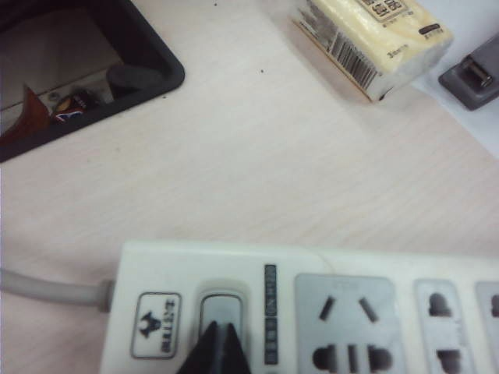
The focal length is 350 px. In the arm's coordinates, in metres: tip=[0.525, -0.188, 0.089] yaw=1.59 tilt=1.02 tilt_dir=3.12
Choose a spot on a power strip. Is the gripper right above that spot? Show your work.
Power strip: pixel (309, 311)
Going straight down, the gripper lands at: (220, 347)
Error right in the image ≈ 0.027 m
Error up in the image ≈ 0.008 m
Image right, in the arm's axes = (cos(yaw), sin(yaw)) = (cos(1.59), sin(1.59)) = (-0.019, 1.000)
Image up, in the arm's axes = (-sin(yaw), cos(yaw)) = (-1.000, -0.019)
Move = error right × image right + error up × image up = 0.027 × (-0.019, 1.000) + 0.008 × (-1.000, -0.019) = (-0.009, 0.027) m
Goal = tip + move = (0.525, -0.188) + (-0.009, 0.027) = (0.516, -0.161) m
Length of the move = √((-0.009)² + 0.027²) = 0.028 m
Lined up (within 0.02 m)? 0.028 ≥ 0.02, so no
